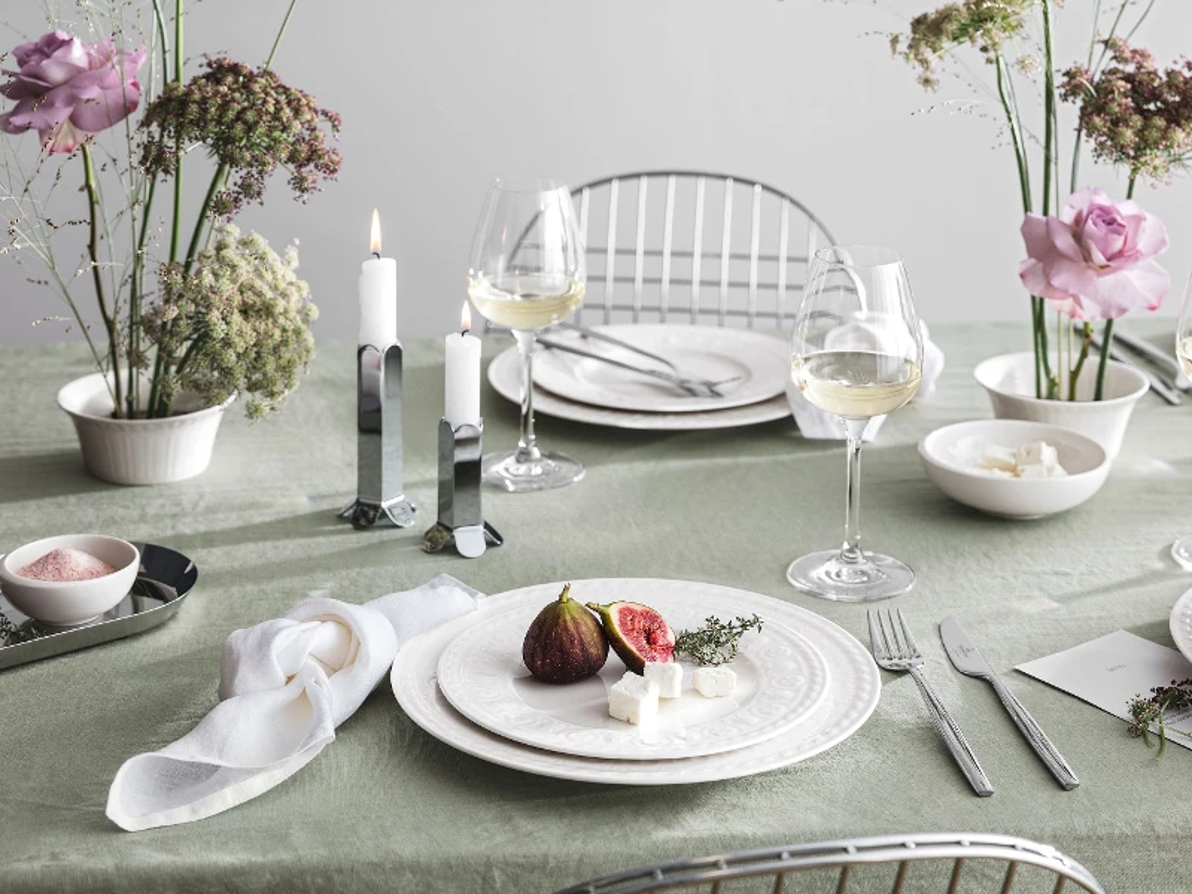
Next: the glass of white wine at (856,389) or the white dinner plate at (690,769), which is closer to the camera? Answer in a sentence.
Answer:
Comparing how far the glass of white wine at (856,389) and the white dinner plate at (690,769) are from the camera, the nearer is the white dinner plate.
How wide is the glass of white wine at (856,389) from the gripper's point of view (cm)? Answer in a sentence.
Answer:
The glass of white wine at (856,389) has a width of 6.9 cm.
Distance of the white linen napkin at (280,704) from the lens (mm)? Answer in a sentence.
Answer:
The white linen napkin at (280,704) has a depth from the camera of 1164 mm.
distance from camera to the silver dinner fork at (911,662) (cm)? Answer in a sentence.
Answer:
The silver dinner fork at (911,662) lies at roughly 123.9 cm from the camera.
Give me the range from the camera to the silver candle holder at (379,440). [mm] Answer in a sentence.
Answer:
The camera sees the silver candle holder at (379,440) at a depth of 1467 mm.
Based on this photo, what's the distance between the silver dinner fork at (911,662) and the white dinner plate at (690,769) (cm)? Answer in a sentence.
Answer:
The segment joining the silver dinner fork at (911,662) and the white dinner plate at (690,769) has a length of 19.4 cm.
